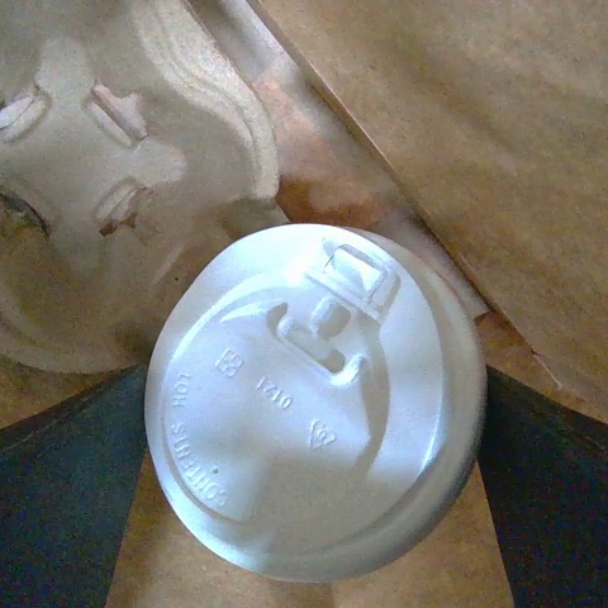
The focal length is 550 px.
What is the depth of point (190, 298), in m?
0.126
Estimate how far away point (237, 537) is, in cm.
11.1
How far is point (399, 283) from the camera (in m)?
0.116
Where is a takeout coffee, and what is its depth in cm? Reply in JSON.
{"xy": [313, 399], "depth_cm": 11.5}
